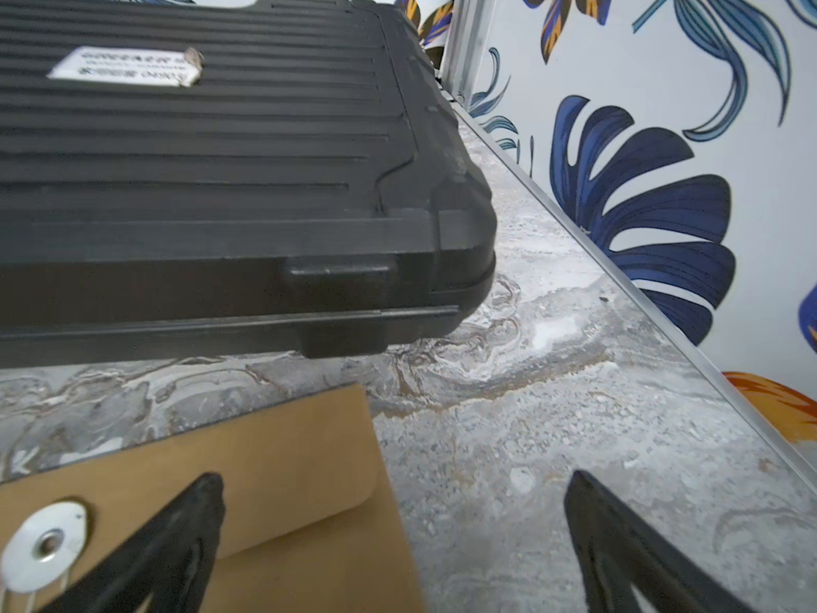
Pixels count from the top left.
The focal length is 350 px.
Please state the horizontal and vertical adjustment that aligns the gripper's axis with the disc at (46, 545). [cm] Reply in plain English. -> To line the gripper up with the disc at (46, 545), it should move 12.6 centimetres to the left and 4.3 centimetres down.
